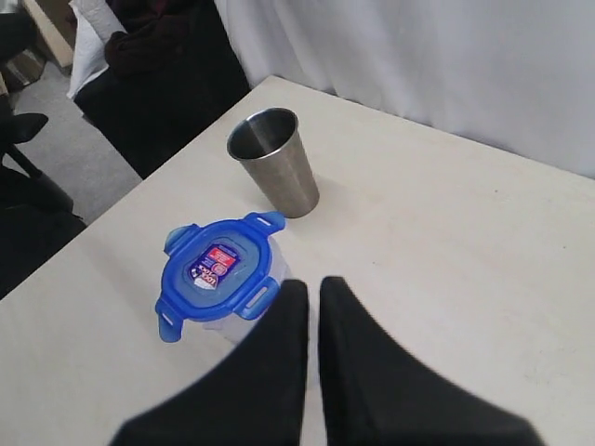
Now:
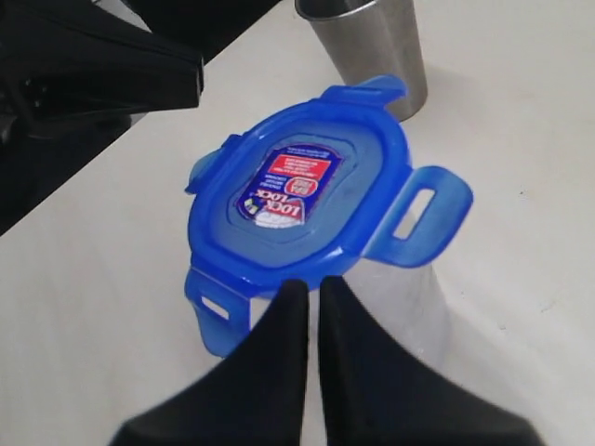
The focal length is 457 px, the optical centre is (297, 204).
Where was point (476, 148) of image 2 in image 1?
[347, 233]
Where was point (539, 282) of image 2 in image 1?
[380, 316]
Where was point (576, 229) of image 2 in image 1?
[401, 283]
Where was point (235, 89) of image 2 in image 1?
[181, 189]
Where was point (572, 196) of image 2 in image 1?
[399, 263]
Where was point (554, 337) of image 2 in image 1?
hidden
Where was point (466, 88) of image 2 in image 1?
[341, 192]
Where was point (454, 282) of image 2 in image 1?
hidden
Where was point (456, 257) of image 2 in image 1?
hidden
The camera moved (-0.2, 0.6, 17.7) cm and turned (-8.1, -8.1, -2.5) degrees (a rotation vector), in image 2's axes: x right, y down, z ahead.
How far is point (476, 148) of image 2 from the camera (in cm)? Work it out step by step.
Match in image 1: (347, 233)
Lens distortion: small
With the camera's turn undone = (347, 233) rotated by (8.1, 8.1, 2.5) degrees = (414, 172)
Disparity in x = 414 - 476 = -62 px
Pixels from centre = 414 - 297 = 117 px
Depth = (focal length * move right - pixels from centre * move ahead) / disparity = (457 * (-0.2) - 117 * 17.7) / (-62) = (-91.4 - 2070.9) / (-62) = -2162.3 / (-62) = 34.9 cm
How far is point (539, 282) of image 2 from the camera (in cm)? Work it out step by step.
Match in image 1: (380, 316)
Lens distortion: small
With the camera's turn undone = (380, 316) rotated by (8.1, 8.1, 2.5) degrees = (442, 257)
Disparity in x = 442 - 539 = -97 px
Pixels from centre = 442 - 297 = 145 px
Depth = (focal length * move right - pixels from centre * move ahead) / disparity = (457 * (-0.2) - 145 * 17.7) / (-97) = (-91.4 - 2566.5) / (-97) = -2657.9 / (-97) = 27.4 cm
